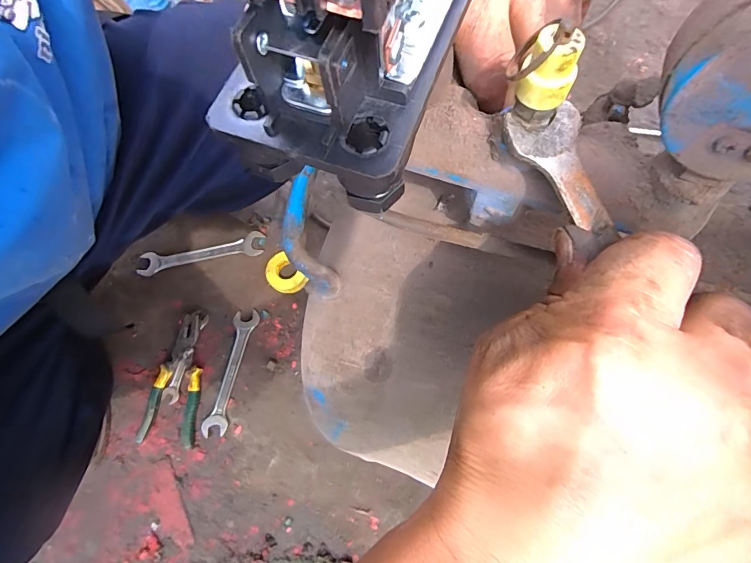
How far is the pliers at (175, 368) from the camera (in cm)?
61.5
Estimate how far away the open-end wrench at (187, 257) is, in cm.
69.5
